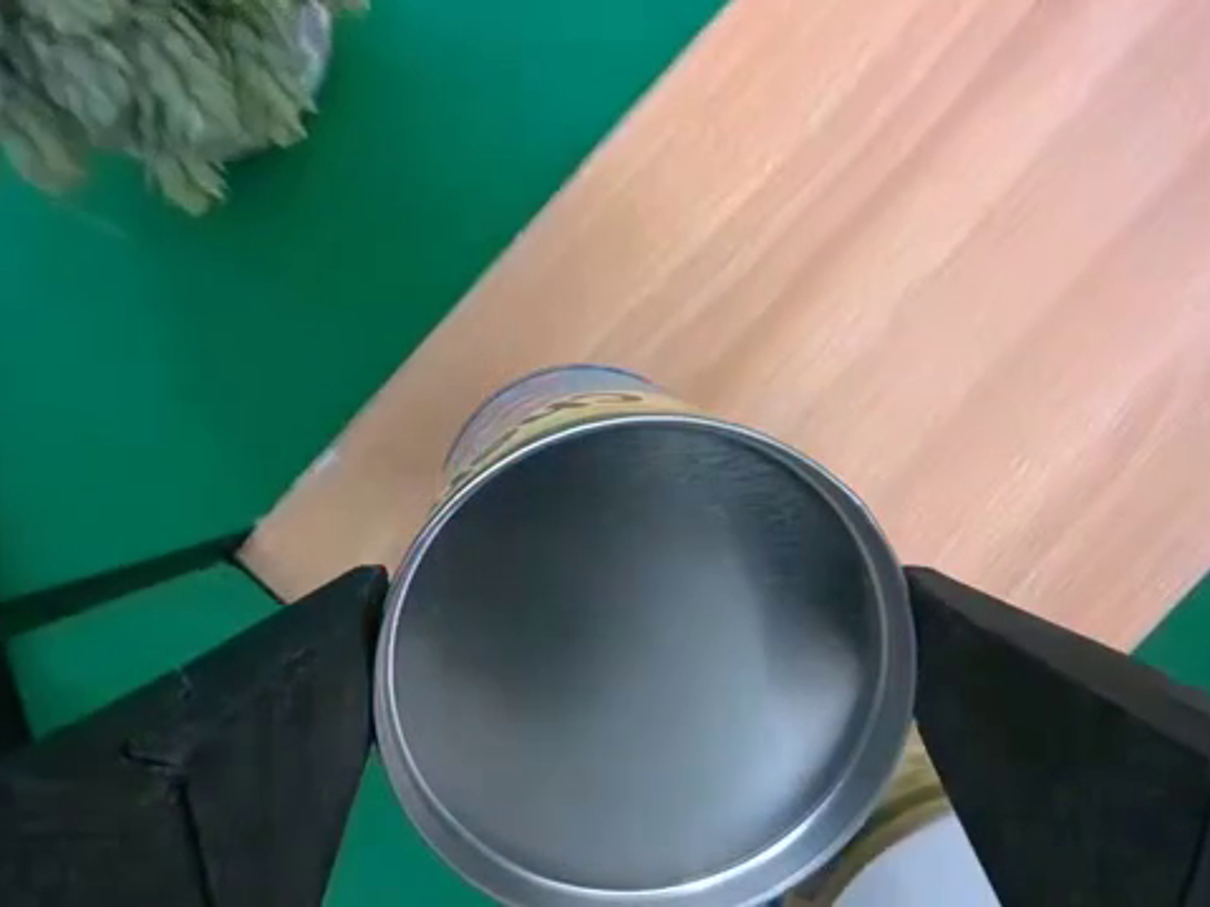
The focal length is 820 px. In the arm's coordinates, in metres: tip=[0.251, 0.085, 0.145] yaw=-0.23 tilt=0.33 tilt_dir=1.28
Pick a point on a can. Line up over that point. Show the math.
Can: pixel (649, 638)
Spot straight below the gripper: (644, 602)
Offset right in the image: about 0.000 m
Offset up in the image: about -0.003 m
Image right, in the arm's axes = (cos(yaw), sin(yaw)) = (cos(-0.23), sin(-0.23)) = (0.974, -0.228)
Image up, in the arm's axes = (-sin(yaw), cos(yaw)) = (0.228, 0.974)
Move = offset right * image right + offset up * image up = 0.000 * (0.974, -0.228) + (-0.003) * (0.228, 0.974) = (-0.001, -0.003) m
Goal = tip + move = (0.251, 0.085) + (-0.001, -0.003) = (0.250, 0.082) m
Distance to move = sqrt((-0.001)^2 + (-0.003)^2) = 0.003 m
Lined up to begin with (within 0.02 m)? 0.003 < 0.02, so yes
